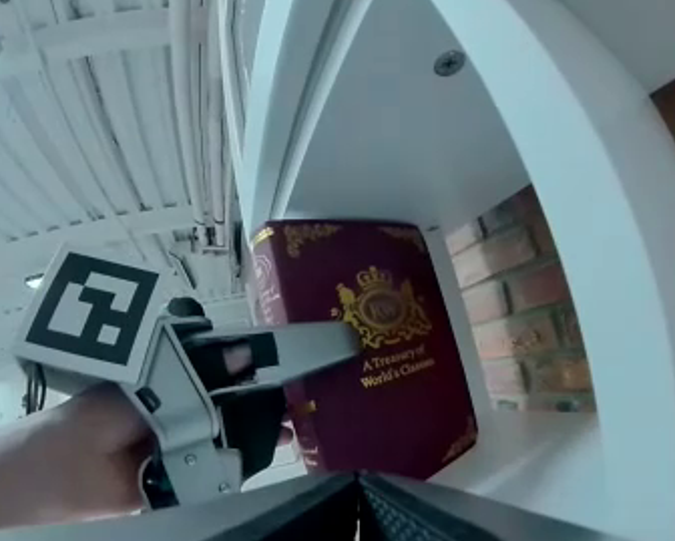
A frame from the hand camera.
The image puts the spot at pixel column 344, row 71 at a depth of 12.3cm.
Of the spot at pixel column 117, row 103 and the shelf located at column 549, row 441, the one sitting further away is the spot at pixel column 117, row 103.
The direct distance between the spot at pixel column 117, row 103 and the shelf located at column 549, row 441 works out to 249.2cm.
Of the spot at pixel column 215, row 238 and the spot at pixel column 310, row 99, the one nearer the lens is the spot at pixel column 310, row 99.
